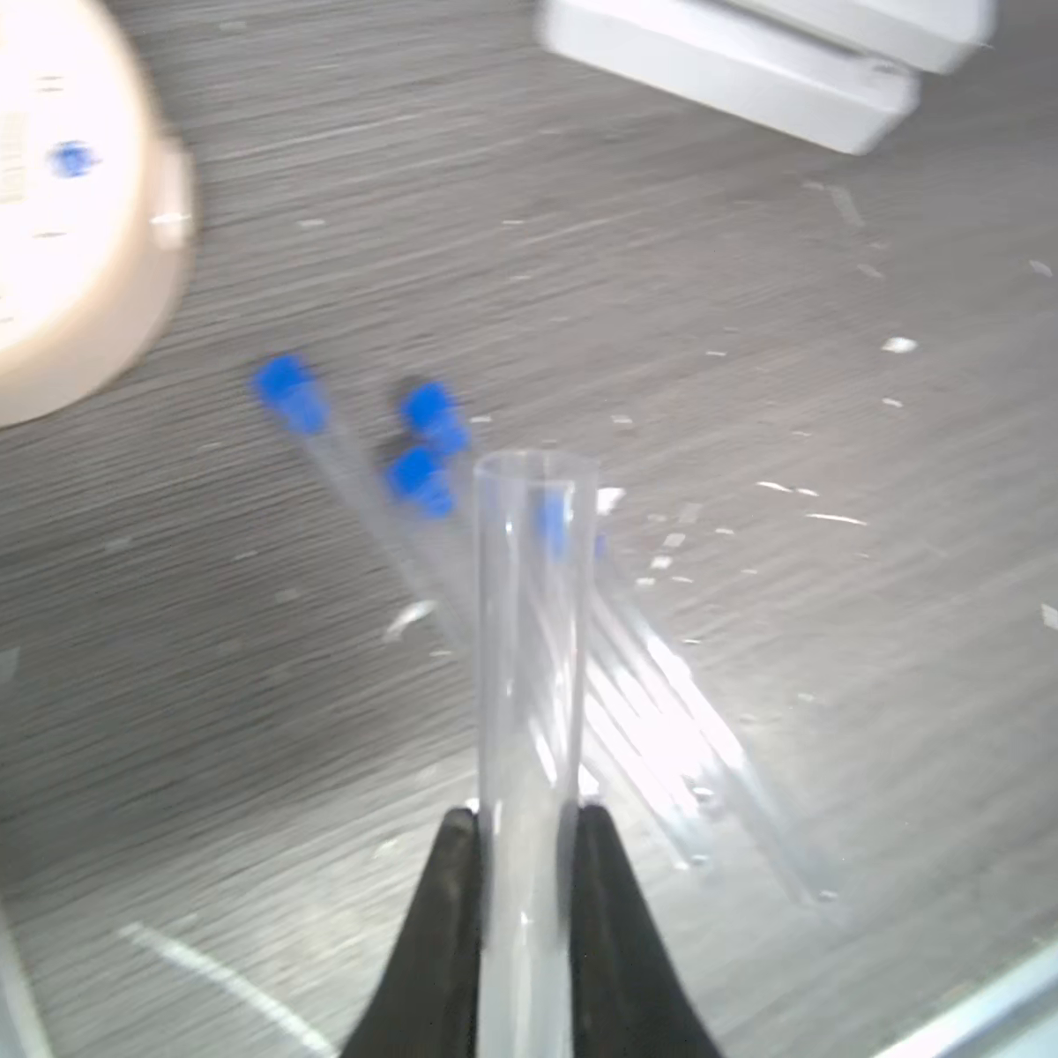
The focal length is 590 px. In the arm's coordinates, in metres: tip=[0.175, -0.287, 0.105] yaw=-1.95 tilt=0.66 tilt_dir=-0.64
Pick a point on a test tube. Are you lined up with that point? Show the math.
Test tube: at (526, 887)
Going straight down, the gripper lands at: (509, 848)
Offset right in the image ≈ 0.001 m
Offset up in the image ≈ -0.003 m
Image right, in the arm's axes = (cos(yaw), sin(yaw)) = (cos(-1.95), sin(-1.95)) = (-0.370, -0.929)
Image up, in the arm's axes = (-sin(yaw), cos(yaw)) = (0.929, -0.370)
Move = offset right × image right + offset up × image up = 0.001 × (-0.370, -0.929) + (-0.003) × (0.929, -0.370) = (-0.003, 0.000) m
Goal = tip + move = (0.175, -0.287) + (-0.003, 0.000) = (0.172, -0.287) m
Length of the move = √((-0.003)² + 0.000²) = 0.003 m
Lined up (within 0.02 m)? 0.003 < 0.02, so yes
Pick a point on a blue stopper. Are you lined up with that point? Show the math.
Blue stopper: at (285, 383)
Going straight down, the gripper lands at: (509, 848)
Offset right in the image ≈ -0.053 m
Offset up in the image ≈ 0.101 m
Image right, in the arm's axes = (cos(yaw), sin(yaw)) = (cos(-1.95), sin(-1.95)) = (-0.370, -0.929)
Image up, in the arm's axes = (-sin(yaw), cos(yaw)) = (0.929, -0.370)
Move = offset right × image right + offset up × image up = -0.053 × (-0.370, -0.929) + 0.101 × (0.929, -0.370) = (0.113, 0.012) m
Goal = tip + move = (0.175, -0.287) + (0.113, 0.012) = (0.288, -0.275) m
Length of the move = √(0.113² + 0.012²) = 0.114 m
Lined up (within 0.02 m)? 0.114 ≥ 0.02, so no
